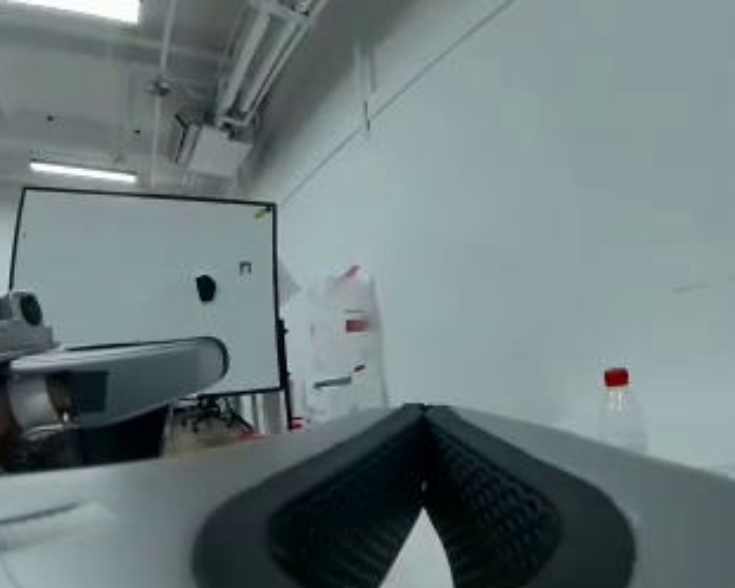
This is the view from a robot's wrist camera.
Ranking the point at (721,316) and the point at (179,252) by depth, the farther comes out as the point at (179,252).
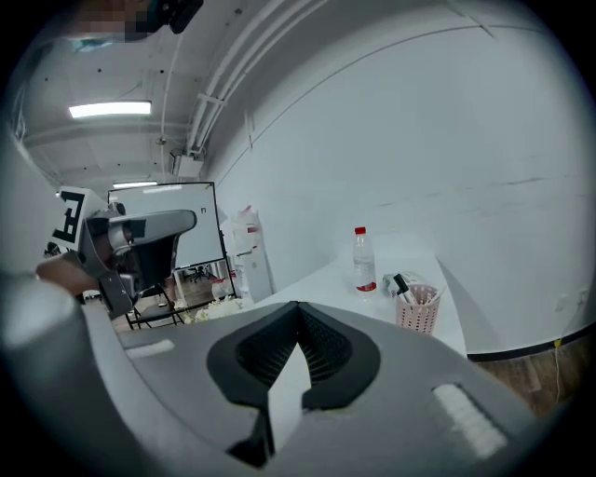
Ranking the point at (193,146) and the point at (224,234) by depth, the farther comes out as the point at (193,146).
